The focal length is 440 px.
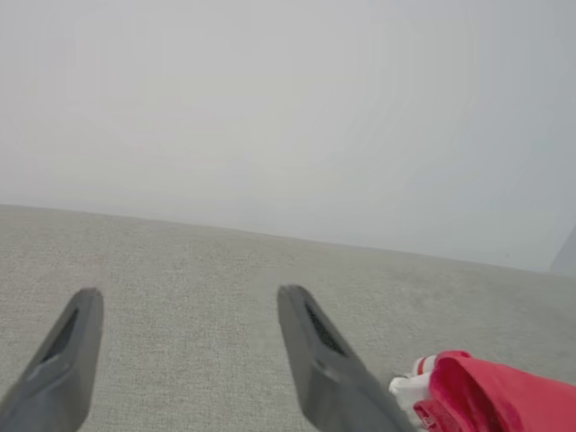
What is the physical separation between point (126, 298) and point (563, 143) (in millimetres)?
757

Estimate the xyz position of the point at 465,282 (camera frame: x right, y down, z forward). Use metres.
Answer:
(0.191, 0.074, 0.531)

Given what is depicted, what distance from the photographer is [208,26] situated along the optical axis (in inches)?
23.52

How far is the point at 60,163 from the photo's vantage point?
2.035 feet

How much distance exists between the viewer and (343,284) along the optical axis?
0.457m

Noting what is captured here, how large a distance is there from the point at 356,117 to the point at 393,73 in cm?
7.8

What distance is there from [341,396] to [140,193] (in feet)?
2.111

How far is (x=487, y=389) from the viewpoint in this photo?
24.3cm

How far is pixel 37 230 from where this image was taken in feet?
1.421

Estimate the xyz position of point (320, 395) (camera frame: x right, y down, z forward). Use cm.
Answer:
(0.6, 3.2, 8.1)

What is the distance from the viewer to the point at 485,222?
33.17 inches

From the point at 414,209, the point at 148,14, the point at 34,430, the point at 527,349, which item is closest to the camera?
the point at 34,430

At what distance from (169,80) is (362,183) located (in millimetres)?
348

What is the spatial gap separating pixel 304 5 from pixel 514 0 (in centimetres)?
29.8

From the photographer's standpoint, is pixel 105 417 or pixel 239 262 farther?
pixel 239 262

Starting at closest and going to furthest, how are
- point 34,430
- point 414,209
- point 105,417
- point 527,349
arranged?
point 34,430, point 105,417, point 527,349, point 414,209

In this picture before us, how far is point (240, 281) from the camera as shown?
417 mm

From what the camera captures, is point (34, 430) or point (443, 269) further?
point (443, 269)

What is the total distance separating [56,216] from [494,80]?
0.658 meters

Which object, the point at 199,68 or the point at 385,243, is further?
the point at 385,243

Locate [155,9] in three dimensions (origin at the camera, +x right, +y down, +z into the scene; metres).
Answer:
(-0.174, -0.276, 0.569)

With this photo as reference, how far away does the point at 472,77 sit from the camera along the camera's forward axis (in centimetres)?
72.5

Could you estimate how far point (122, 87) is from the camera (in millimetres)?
601
